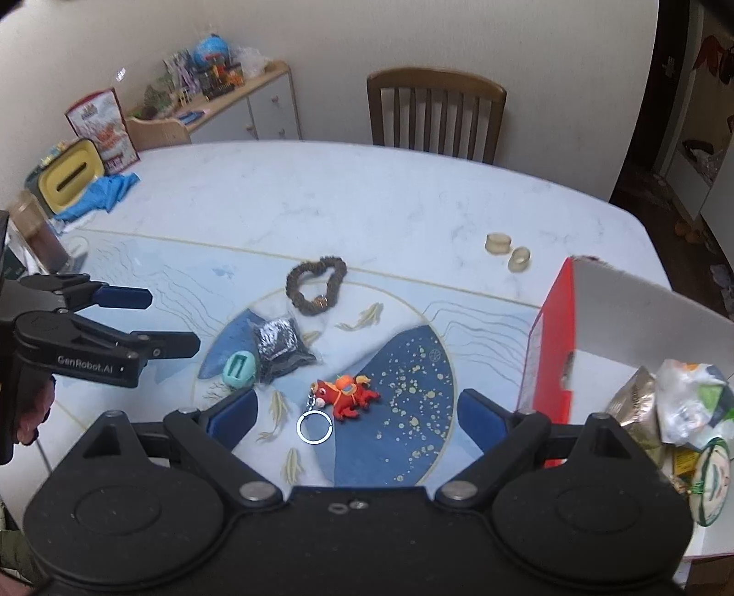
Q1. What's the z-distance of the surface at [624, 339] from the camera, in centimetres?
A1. 26.5 cm

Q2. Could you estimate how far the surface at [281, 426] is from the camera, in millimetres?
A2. 284 mm

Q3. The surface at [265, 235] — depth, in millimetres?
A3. 440 mm

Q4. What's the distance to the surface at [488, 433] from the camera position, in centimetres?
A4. 10.4 cm

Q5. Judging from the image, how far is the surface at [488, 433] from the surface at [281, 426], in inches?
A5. 8.7 in

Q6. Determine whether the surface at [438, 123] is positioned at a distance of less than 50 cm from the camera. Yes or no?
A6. no

